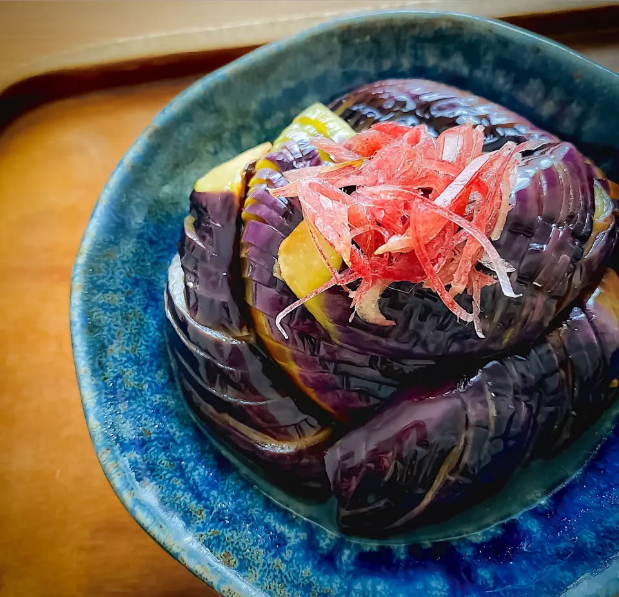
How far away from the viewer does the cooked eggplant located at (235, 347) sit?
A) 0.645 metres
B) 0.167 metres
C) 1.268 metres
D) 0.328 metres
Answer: B
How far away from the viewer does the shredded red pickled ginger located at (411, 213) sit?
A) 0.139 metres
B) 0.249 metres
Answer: A
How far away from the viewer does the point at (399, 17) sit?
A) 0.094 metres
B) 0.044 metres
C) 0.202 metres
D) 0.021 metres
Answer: C
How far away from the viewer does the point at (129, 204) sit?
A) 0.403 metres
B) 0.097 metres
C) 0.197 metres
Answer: C
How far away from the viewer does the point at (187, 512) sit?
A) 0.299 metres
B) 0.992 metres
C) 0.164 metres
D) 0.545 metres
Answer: C
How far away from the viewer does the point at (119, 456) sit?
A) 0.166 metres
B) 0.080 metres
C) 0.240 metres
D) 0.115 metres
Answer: A
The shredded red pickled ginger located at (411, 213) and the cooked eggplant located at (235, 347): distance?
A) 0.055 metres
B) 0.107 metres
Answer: A
